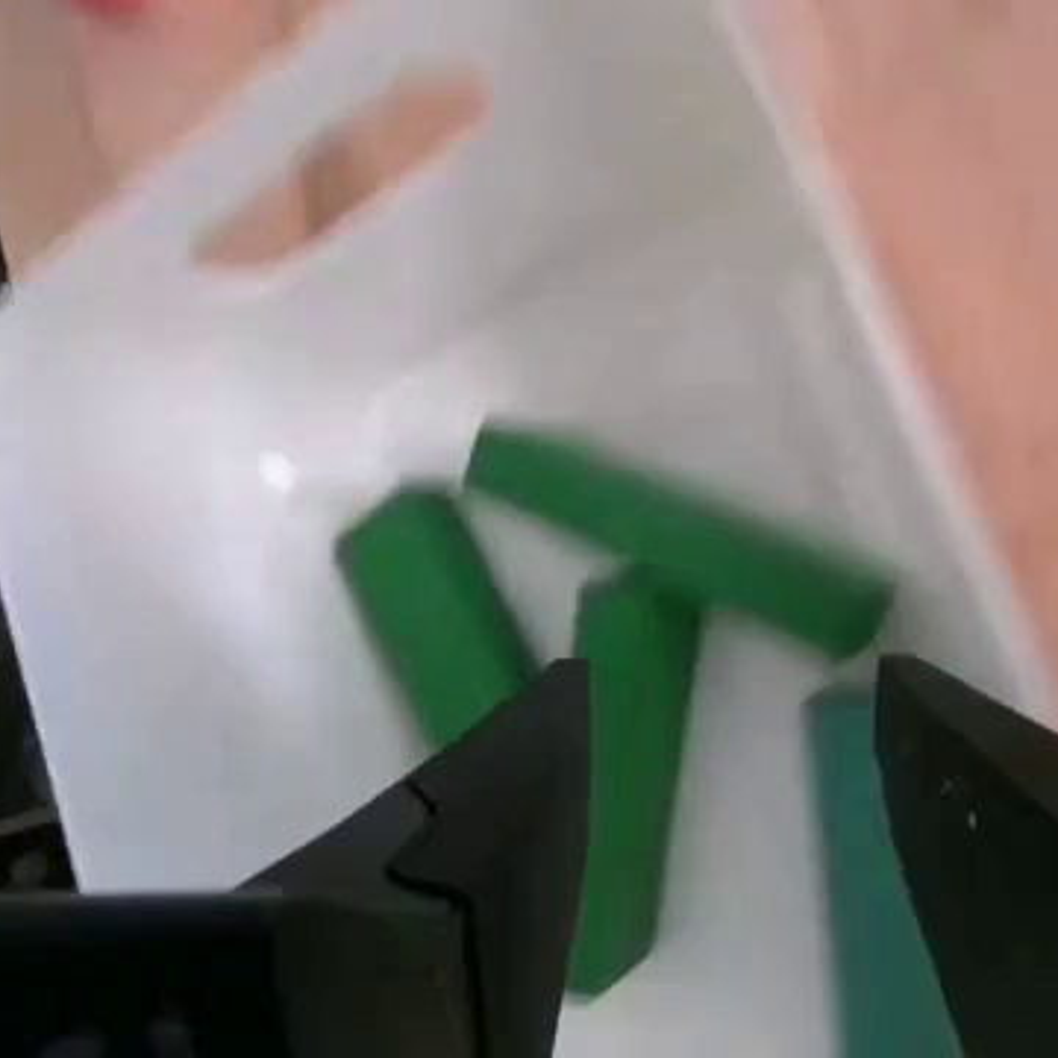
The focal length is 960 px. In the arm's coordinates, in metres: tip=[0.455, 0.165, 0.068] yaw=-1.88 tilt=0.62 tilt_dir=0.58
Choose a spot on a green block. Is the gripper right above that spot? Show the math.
Green block: at (742, 562)
Spot straight below the gripper: (898, 641)
Offset right in the image ≈ -0.022 m
Offset up in the image ≈ 0.014 m
Image right, in the arm's axes = (cos(yaw), sin(yaw)) = (cos(-1.88), sin(-1.88)) = (-0.304, -0.953)
Image up, in the arm's axes = (-sin(yaw), cos(yaw)) = (0.953, -0.304)
Move = offset right × image right + offset up × image up = -0.022 × (-0.304, -0.953) + 0.014 × (0.953, -0.304) = (0.020, 0.017) m
Goal = tip + move = (0.455, 0.165) + (0.020, 0.017) = (0.475, 0.182) m
Distance to move = √(0.020² + 0.017²) = 0.026 m
Lined up (within 0.02 m)? 0.026 ≥ 0.02, so no
